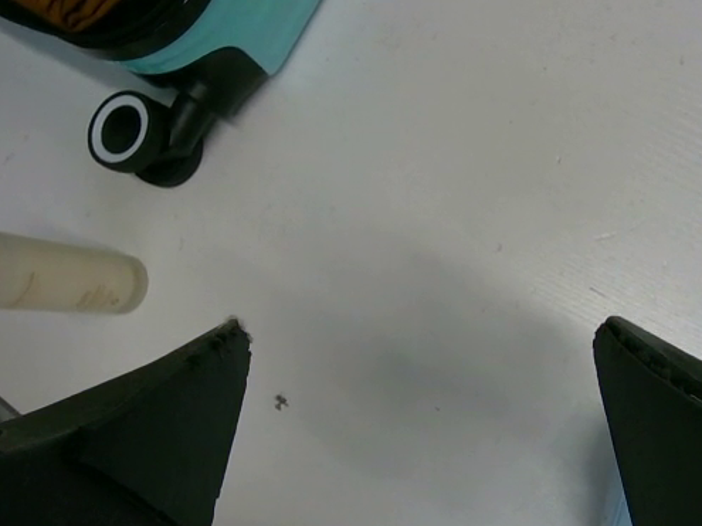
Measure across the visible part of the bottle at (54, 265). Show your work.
True span ≈ 4.0 cm
Endpoints: (53, 310), (56, 242)
Apparent span = √((56 − 53)² + (310 − 242)²) = 68 px
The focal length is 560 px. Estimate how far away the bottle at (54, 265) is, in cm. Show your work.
Depth = focal length × true span / apparent span = 560 × 4.0 / 68 = 32.9 cm
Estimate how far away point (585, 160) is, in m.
0.331
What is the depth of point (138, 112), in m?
0.353
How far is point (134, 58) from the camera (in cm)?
29.5
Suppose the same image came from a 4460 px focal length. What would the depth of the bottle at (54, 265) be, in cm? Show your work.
Depth = focal length × true span / apparent span = 4460 × 4.0 / 68 = 262.4 cm
